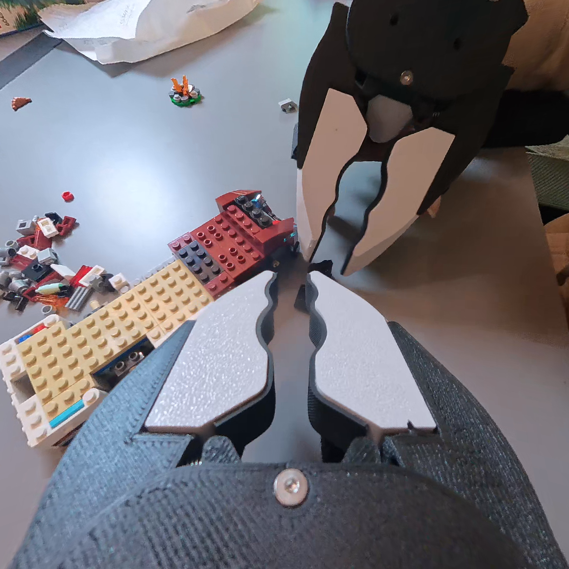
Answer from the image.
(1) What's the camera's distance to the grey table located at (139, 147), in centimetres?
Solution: Close to 27.9 cm.
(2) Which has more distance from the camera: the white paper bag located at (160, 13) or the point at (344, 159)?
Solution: My answer is the white paper bag located at (160, 13).
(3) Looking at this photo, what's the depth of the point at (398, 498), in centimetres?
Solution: Estimated at 4.7 cm.
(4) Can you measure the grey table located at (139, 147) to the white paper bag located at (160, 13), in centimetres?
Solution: The distance is about 19.2 cm.
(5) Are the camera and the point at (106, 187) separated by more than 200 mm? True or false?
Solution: true
